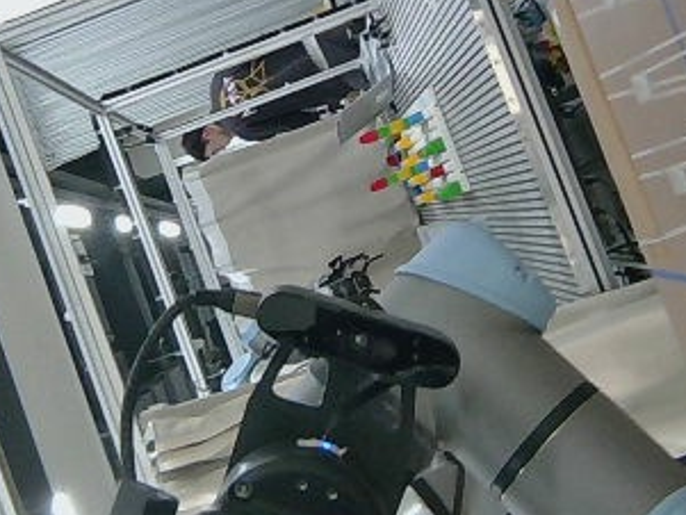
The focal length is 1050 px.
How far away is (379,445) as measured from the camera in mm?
445

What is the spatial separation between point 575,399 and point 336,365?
14.4cm

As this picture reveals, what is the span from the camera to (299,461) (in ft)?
1.346

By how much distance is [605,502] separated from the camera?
513mm

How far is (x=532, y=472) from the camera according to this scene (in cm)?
52.6

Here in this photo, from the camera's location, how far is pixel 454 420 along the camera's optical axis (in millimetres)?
543

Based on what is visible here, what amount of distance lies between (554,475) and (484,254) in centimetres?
11.6

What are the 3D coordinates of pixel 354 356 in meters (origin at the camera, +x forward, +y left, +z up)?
(0.447, -0.005, -0.041)

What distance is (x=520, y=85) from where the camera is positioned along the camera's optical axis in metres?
2.017

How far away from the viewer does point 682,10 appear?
1006mm

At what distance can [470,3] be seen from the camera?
2.030 meters

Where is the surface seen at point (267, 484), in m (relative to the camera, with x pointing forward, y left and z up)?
(0.403, 0.028, -0.084)

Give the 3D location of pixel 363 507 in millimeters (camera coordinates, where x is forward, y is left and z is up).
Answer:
(410, -8, -94)

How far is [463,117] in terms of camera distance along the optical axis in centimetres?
257.6
